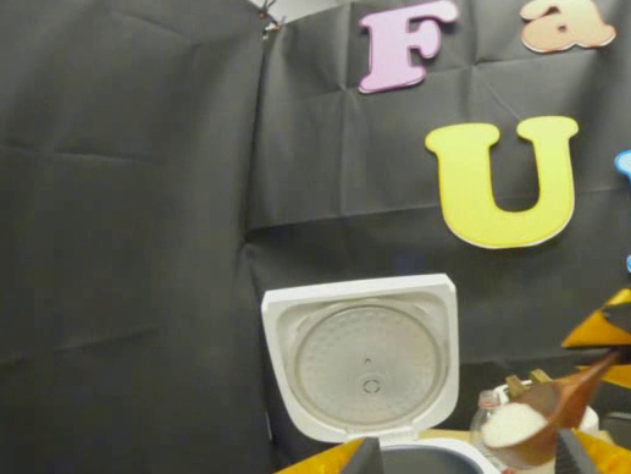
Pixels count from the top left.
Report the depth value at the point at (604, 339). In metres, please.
About 0.214 metres
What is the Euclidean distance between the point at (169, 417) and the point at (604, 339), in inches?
About 34.0 inches
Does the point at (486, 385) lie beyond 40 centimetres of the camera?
Yes
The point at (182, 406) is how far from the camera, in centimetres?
About 79.5 centimetres
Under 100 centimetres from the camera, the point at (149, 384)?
Yes
